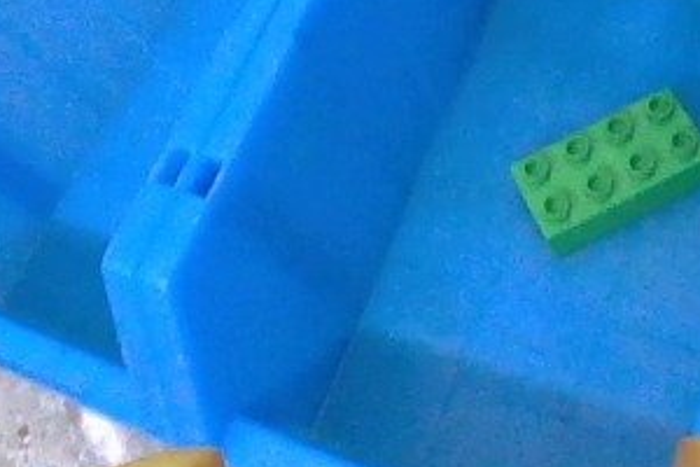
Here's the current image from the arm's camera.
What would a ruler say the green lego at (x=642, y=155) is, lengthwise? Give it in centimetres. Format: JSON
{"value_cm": 6.2}
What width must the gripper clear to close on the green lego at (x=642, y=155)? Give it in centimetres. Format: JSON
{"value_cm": 3.6}
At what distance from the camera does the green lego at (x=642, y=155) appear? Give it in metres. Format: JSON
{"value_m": 0.310}
